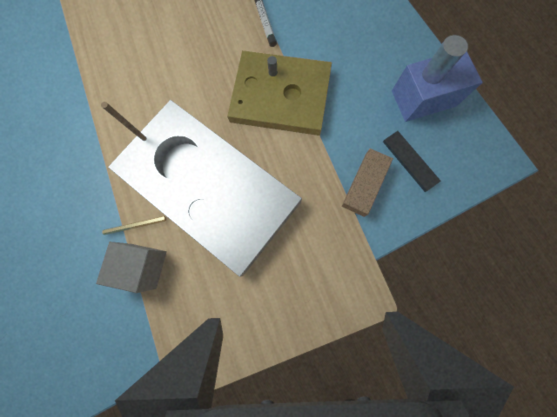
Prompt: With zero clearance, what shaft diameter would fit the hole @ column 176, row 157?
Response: around 53 mm

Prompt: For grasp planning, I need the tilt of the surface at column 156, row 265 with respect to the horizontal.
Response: around 90 deg

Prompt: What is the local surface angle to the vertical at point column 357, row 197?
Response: around 90 deg

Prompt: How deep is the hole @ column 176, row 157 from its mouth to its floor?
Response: around 22 mm

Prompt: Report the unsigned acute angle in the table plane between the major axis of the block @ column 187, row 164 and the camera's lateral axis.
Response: around 38 deg

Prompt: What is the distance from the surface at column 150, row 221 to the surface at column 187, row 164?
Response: around 79 mm

